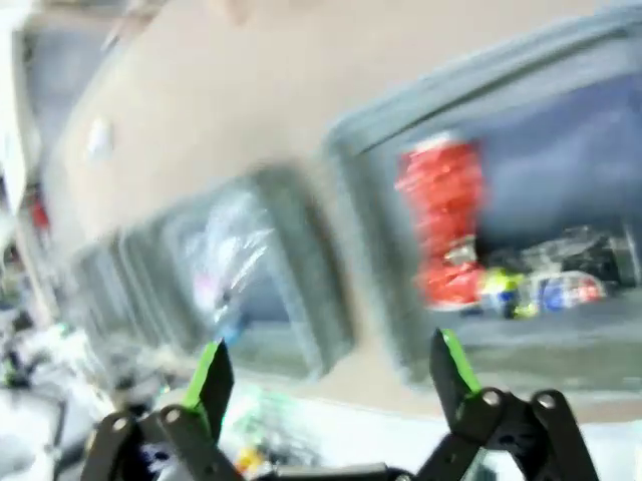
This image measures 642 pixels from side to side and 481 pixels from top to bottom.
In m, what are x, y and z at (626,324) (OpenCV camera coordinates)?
(0.238, 0.059, 0.207)

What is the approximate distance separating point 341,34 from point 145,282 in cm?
41.5

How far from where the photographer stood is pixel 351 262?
0.367 m

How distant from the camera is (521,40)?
15.8 cm

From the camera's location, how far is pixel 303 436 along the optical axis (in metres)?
0.768

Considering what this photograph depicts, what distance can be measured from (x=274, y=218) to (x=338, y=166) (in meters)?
0.084

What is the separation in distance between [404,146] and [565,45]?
0.509 feet

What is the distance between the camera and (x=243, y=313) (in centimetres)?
49.4

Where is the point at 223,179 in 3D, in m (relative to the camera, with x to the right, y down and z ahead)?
(-0.120, -0.085, 0.445)

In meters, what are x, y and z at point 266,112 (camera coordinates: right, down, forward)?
(-0.056, -0.144, 0.372)

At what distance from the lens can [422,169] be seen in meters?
0.244

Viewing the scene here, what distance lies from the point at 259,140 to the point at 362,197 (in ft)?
0.559

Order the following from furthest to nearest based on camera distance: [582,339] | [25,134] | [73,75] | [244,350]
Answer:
[73,75] > [25,134] > [244,350] > [582,339]

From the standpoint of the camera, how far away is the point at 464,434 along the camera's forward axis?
8.2 cm

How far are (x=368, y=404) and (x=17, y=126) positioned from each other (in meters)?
1.732

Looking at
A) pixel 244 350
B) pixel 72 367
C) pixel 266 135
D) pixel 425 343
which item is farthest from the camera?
pixel 72 367

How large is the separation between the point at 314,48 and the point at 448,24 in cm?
13.1

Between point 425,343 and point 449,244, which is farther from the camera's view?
point 425,343

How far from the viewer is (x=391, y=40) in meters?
0.270

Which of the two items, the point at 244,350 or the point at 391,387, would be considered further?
the point at 244,350

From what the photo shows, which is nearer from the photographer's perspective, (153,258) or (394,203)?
(394,203)

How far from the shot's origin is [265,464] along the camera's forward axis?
34.42 inches

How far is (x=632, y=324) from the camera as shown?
203mm
